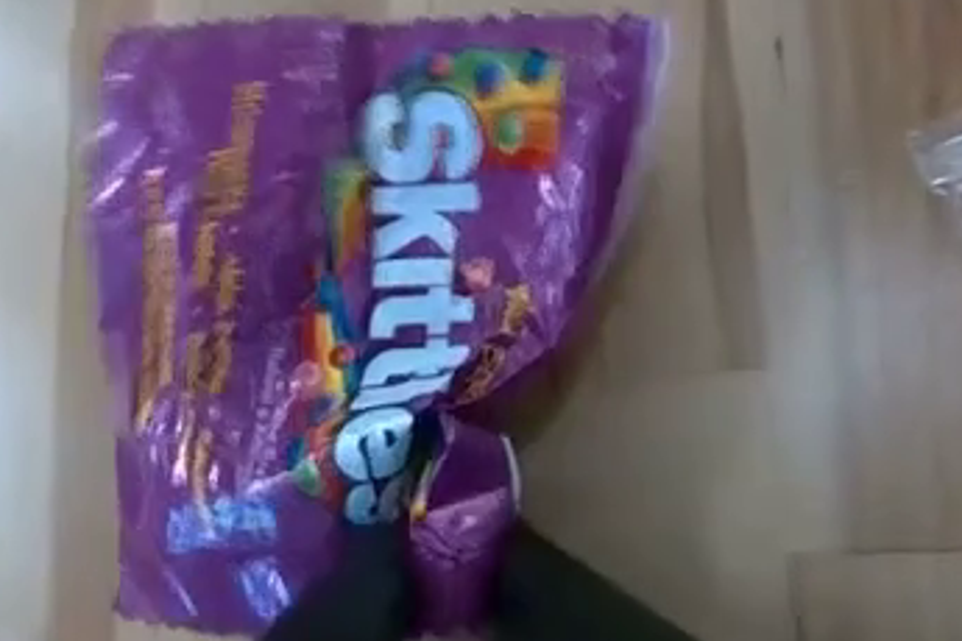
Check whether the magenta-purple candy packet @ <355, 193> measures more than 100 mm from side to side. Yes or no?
no
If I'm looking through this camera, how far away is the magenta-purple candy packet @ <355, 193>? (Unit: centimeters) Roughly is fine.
10 cm
